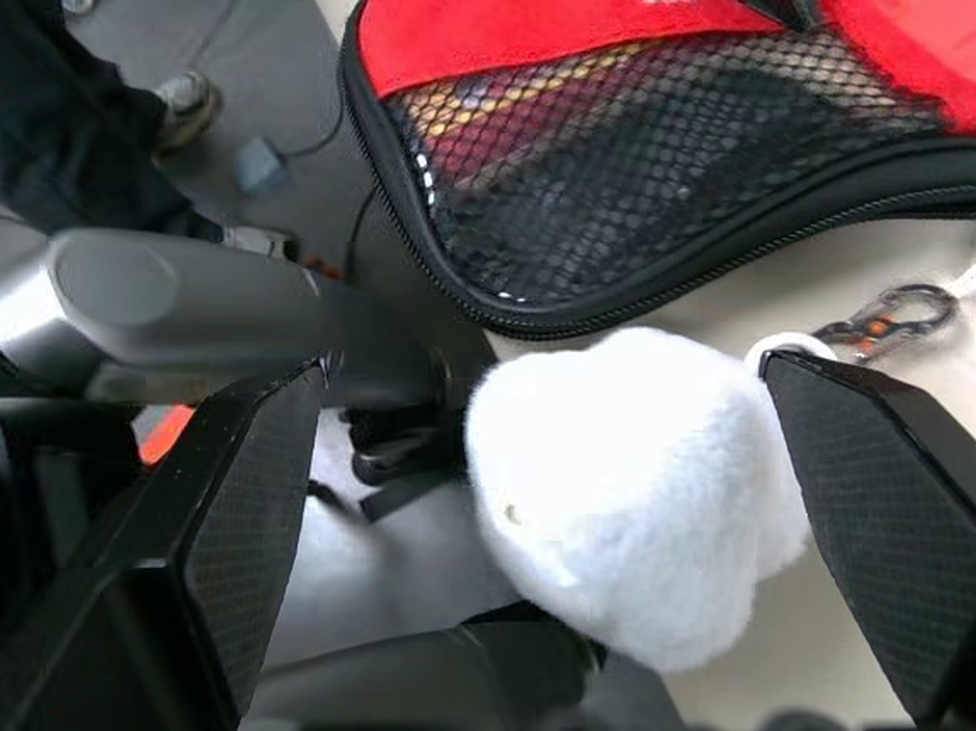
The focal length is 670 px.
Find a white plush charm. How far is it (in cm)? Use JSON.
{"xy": [635, 476], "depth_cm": 10.6}
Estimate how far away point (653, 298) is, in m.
0.149
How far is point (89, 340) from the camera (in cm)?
31.1
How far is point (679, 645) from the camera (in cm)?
10.9
